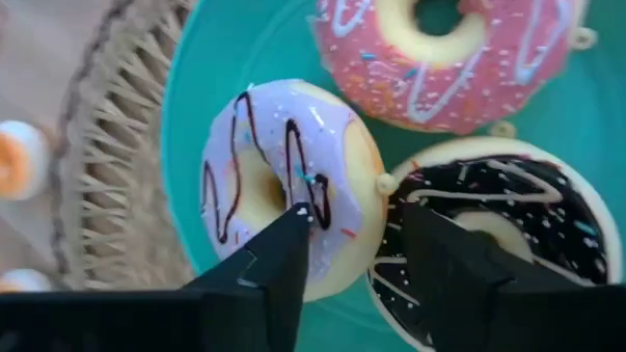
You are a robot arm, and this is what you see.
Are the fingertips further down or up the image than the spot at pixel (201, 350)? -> up
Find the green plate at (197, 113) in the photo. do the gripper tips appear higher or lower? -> lower
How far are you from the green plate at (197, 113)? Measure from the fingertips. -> 3.2 in
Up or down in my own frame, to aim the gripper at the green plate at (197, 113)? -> up
